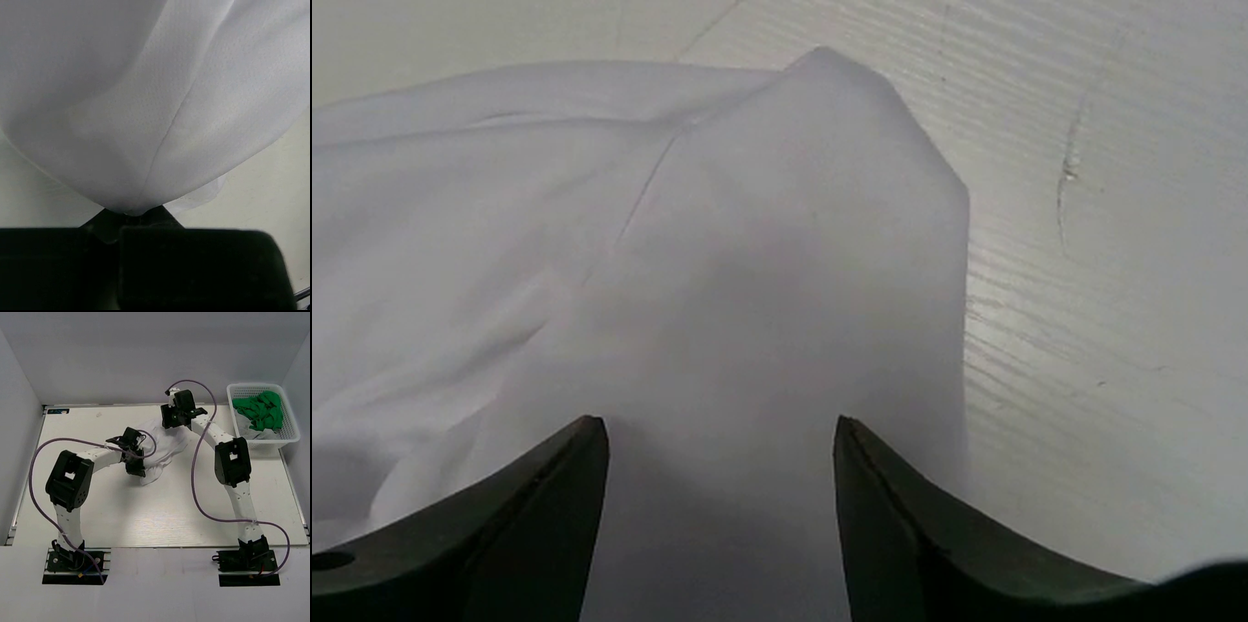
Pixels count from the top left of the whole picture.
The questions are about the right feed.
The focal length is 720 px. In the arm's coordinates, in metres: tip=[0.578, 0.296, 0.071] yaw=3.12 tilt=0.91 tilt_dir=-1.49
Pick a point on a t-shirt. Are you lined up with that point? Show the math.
T-shirt: pixel (621, 253)
Going straight down, the gripper lands at: (740, 423)
Error right in the image ≈ -0.031 m
Error up in the image ≈ 0.042 m
Image right, in the arm's axes = (cos(yaw), sin(yaw)) = (cos(3.12), sin(3.12)) = (-1.000, 0.022)
Image up, in the arm's axes = (-sin(yaw), cos(yaw)) = (-0.022, -1.000)
Move = error right · image right + error up · image up = -0.031 · (-1.000, 0.022) + 0.042 · (-0.022, -1.000) = (0.030, -0.043) m
Target = tip + move = (0.578, 0.296) + (0.030, -0.043) = (0.608, 0.253) m
Distance to move = √(0.030² + (-0.043)²) = 0.052 m
Lined up (within 0.02 m)? 0.052 ≥ 0.02, so no
